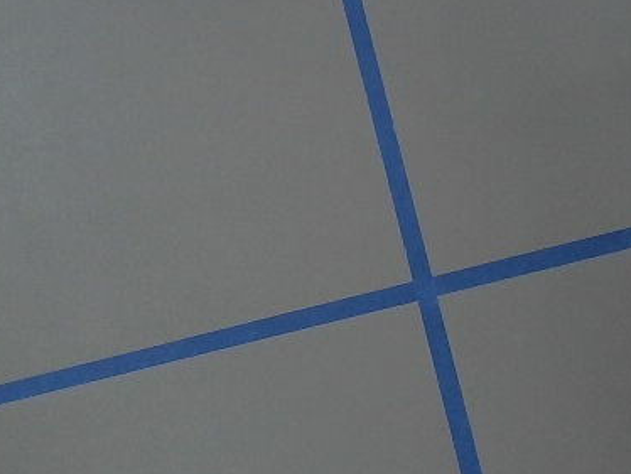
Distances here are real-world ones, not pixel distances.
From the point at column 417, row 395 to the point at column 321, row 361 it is 5 cm.
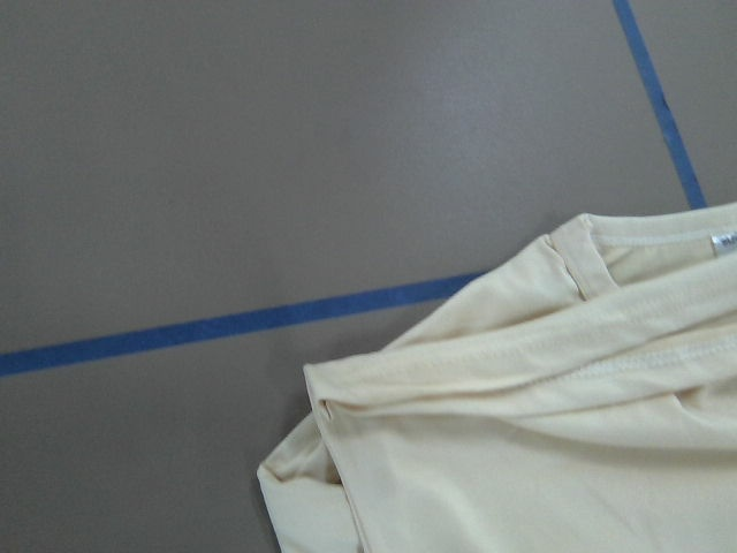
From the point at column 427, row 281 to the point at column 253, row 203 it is 9 cm.
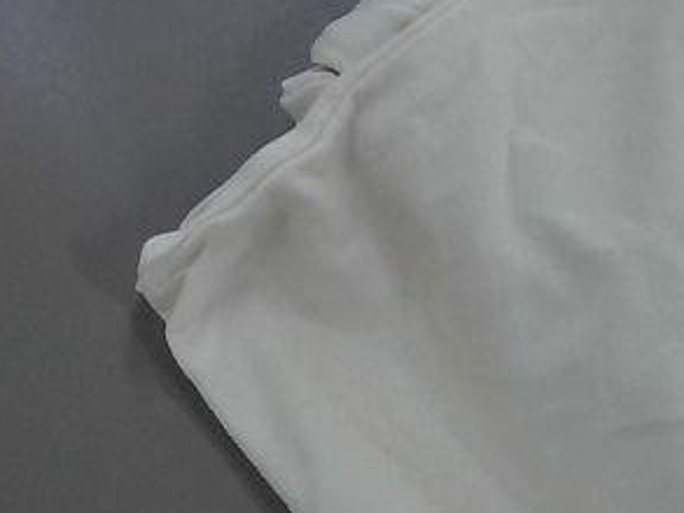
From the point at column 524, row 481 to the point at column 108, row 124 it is 14 cm.
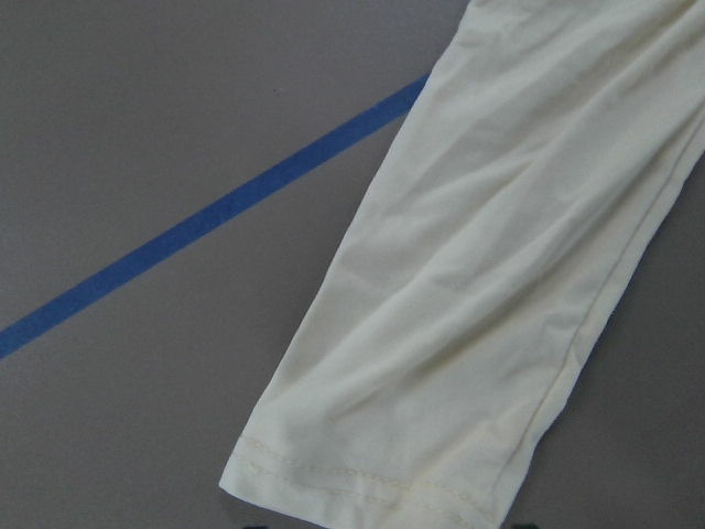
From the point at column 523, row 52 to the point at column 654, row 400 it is 15 cm.
